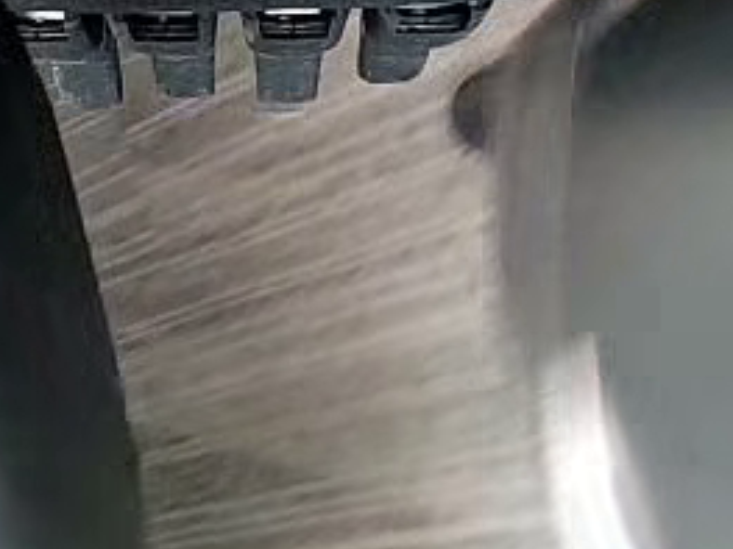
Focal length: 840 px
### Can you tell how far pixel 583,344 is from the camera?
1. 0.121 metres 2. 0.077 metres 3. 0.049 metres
2

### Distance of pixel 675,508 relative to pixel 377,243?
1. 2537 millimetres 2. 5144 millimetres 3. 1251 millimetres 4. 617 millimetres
4

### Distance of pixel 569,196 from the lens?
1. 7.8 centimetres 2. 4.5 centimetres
1

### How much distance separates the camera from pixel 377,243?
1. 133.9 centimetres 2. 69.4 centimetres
2

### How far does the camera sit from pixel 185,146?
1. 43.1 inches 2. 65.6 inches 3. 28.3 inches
3

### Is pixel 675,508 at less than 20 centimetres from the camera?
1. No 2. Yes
2

